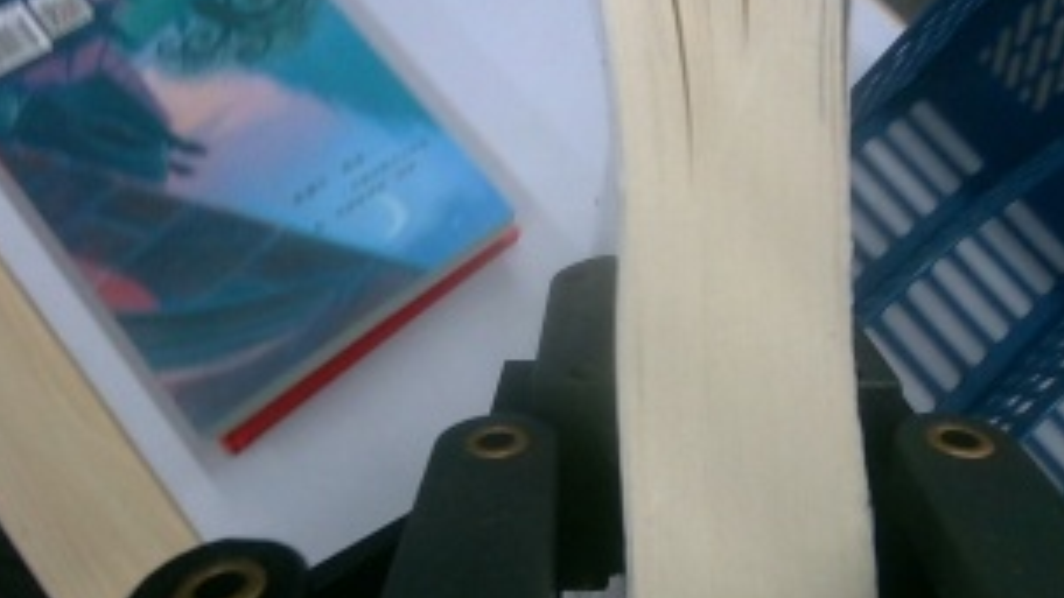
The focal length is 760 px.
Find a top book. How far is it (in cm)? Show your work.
Location: (264, 208)
Edges: (58, 258), (356, 32)
Span in the image = sqrt((356 - 58)^2 + (258 - 32)^2) = 374 px
Real span: about 17.0 cm
Distance = focal length * real span / span in the image = 760 * 17.0 / 374 = 34.5 cm
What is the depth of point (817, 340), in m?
0.075
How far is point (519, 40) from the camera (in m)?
0.456
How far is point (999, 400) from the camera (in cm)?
39.3
